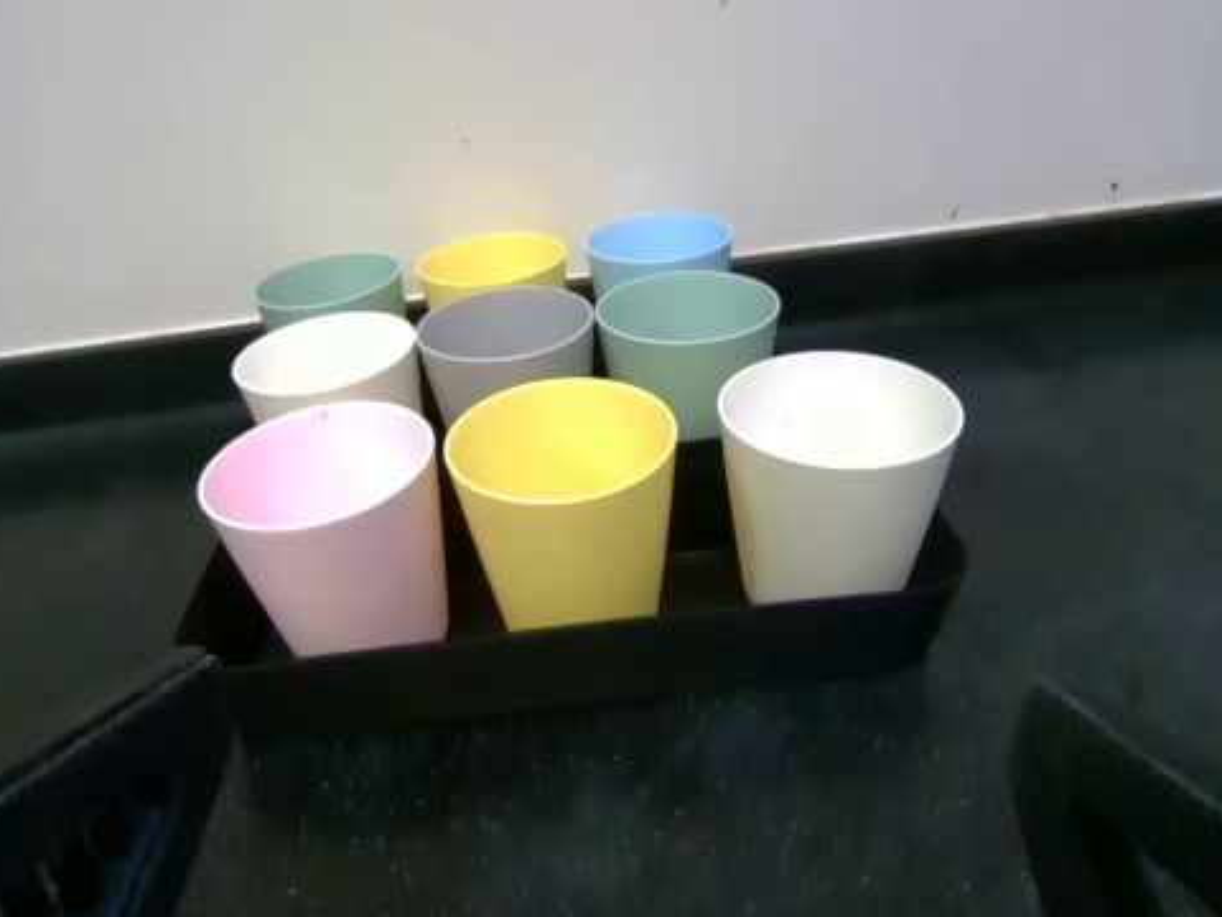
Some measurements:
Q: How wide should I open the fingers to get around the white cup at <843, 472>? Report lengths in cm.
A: 6.4
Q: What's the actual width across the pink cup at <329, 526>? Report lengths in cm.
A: 6.5
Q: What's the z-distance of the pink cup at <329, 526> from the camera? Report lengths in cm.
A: 23.6
